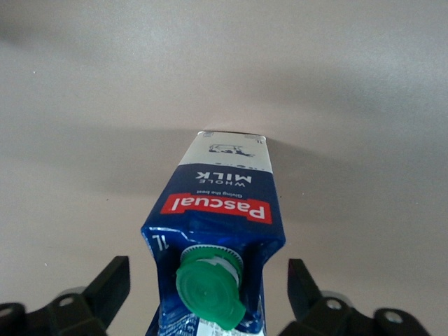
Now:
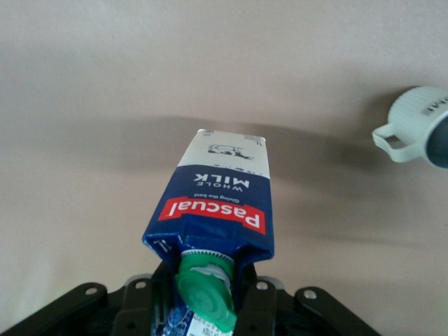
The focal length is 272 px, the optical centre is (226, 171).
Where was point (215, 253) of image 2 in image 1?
moved
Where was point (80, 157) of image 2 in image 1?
hidden
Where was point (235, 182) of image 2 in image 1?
moved
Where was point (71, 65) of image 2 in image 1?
hidden
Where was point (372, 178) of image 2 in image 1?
out of view
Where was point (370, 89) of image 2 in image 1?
out of view
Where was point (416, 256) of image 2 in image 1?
out of view
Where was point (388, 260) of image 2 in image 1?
out of view
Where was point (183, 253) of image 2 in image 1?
moved
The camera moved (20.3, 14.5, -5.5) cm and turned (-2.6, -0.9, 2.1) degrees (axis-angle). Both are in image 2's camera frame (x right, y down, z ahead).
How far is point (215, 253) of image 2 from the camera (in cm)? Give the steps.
Match in image 1: it moved, so can't triangulate
Depth by eye ≈ 12.7 cm
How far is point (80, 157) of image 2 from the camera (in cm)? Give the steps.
Match in image 1: hidden, so can't triangulate
Depth by eye ≈ 43.8 cm
